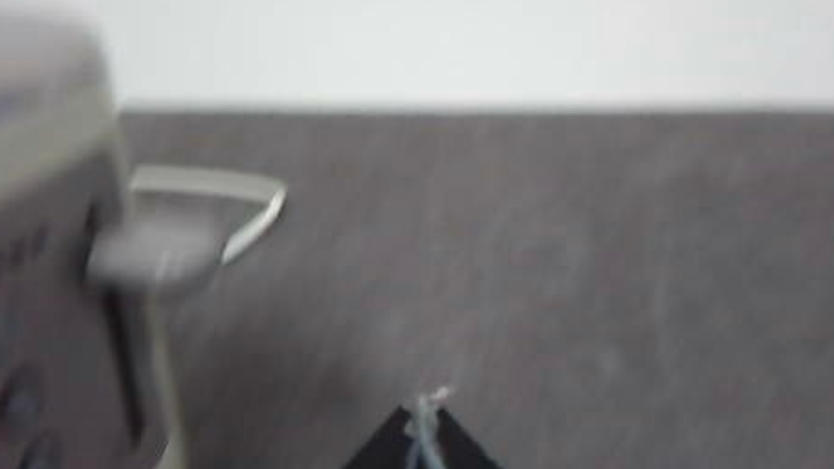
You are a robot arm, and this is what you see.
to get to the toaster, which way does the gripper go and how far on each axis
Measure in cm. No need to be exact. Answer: 10cm to the left; 4cm down; 5cm forward
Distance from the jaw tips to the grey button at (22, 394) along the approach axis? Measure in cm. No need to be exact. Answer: approx. 6cm
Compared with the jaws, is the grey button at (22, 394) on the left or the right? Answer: left
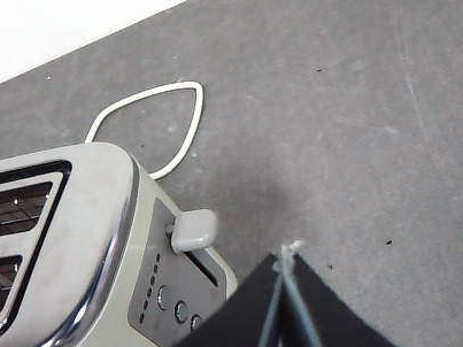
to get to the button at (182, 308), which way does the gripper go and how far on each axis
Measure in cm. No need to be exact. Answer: 7cm to the left; 13cm down; 15cm forward
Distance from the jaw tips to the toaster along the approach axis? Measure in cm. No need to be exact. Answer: approx. 13cm
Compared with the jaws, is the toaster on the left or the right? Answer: left
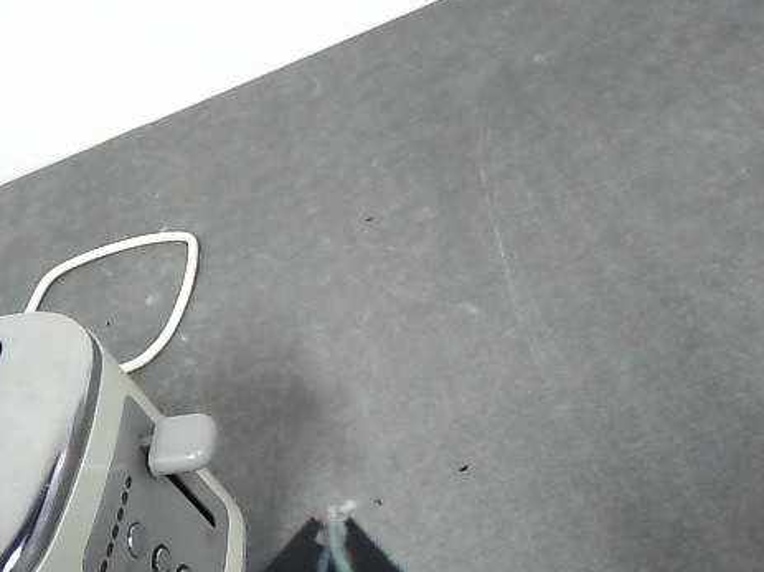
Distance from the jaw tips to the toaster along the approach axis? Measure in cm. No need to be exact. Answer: approx. 11cm
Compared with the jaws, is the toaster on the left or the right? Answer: left
